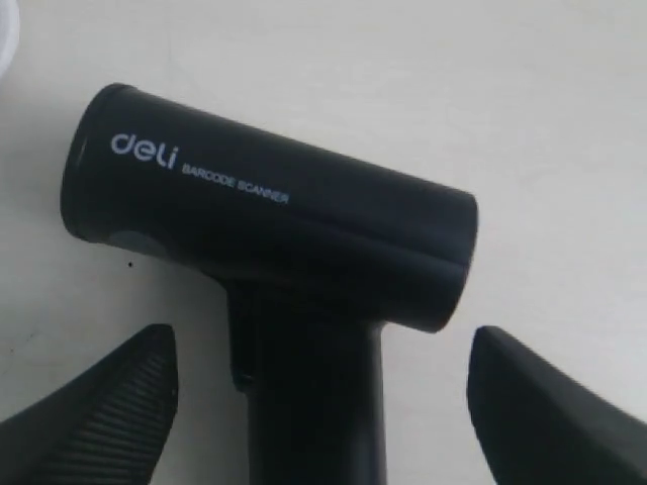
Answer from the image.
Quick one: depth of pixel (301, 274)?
about 5 in
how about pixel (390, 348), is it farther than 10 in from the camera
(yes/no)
no
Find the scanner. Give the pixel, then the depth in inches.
(272, 226), 4 in
